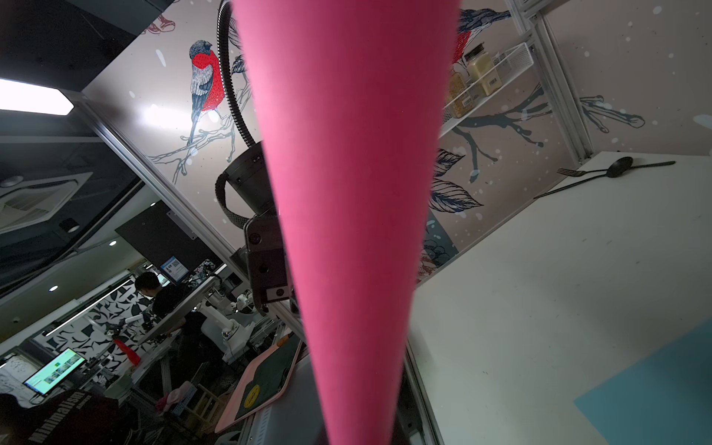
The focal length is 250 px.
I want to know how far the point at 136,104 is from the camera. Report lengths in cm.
64.6cm
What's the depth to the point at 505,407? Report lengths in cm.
39.7cm
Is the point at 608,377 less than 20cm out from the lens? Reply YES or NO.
NO
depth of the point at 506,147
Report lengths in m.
0.759m
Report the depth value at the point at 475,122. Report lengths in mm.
735mm
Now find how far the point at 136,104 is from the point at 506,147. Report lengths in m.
1.034m
